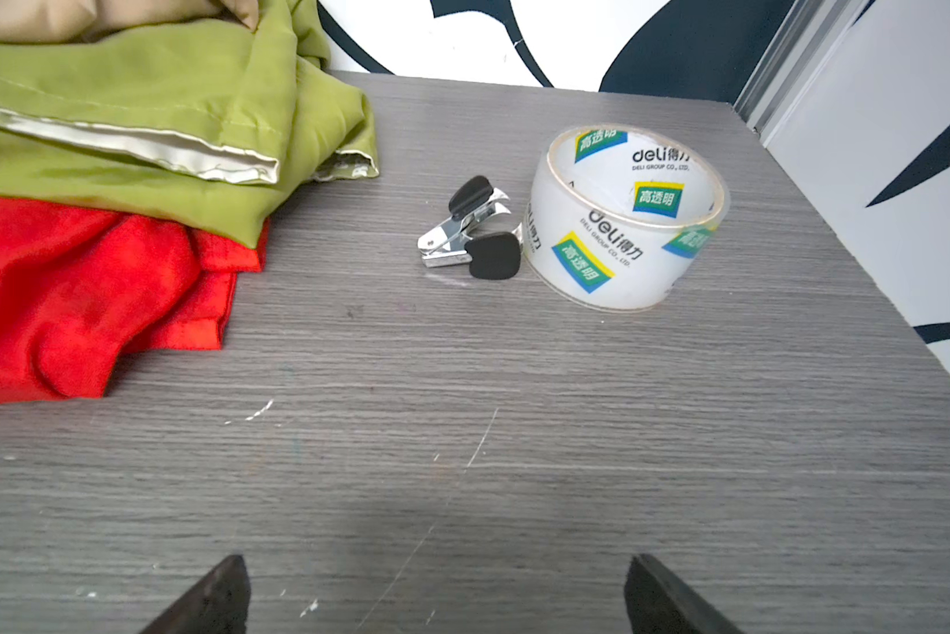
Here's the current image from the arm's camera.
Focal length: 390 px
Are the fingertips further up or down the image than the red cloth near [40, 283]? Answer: down
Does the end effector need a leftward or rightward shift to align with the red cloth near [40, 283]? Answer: left
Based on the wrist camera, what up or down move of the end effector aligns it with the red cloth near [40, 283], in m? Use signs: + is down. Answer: -0.040
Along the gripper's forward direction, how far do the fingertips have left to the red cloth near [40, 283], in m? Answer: 0.091
